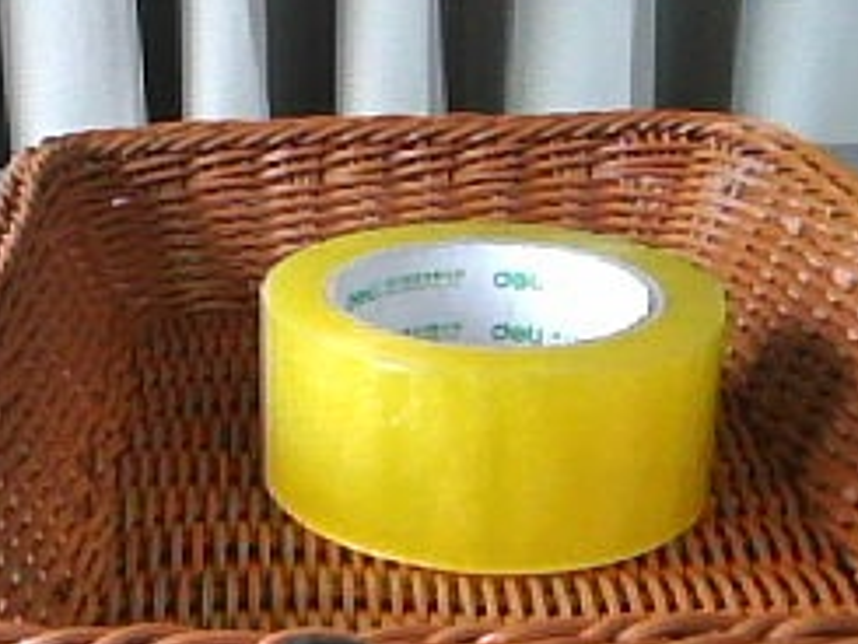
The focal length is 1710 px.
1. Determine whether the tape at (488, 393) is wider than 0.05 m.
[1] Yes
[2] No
[1]
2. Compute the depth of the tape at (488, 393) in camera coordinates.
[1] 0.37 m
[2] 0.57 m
[1]
